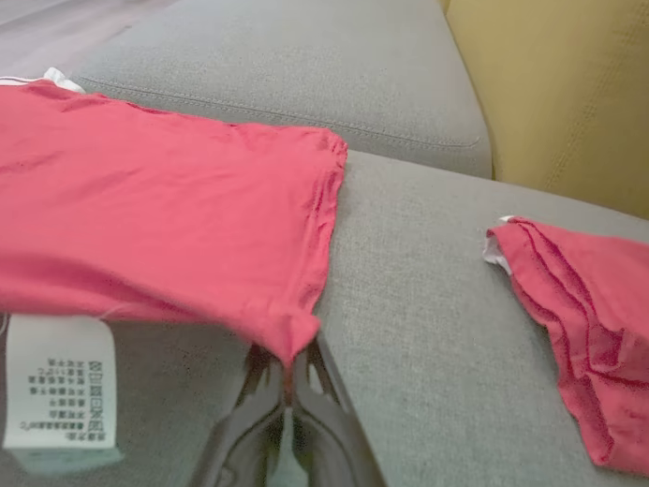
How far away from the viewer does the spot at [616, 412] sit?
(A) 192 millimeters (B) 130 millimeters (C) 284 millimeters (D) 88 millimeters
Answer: (A) 192 millimeters
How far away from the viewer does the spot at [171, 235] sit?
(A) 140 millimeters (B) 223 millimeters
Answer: (B) 223 millimeters
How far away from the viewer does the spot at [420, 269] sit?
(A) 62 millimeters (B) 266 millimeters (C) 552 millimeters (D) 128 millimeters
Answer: (B) 266 millimeters
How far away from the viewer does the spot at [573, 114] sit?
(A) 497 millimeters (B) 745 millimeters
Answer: (A) 497 millimeters
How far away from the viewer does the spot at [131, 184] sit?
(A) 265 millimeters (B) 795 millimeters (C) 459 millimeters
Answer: (A) 265 millimeters
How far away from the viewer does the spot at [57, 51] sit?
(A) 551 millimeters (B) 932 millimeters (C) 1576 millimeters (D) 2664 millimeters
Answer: (C) 1576 millimeters
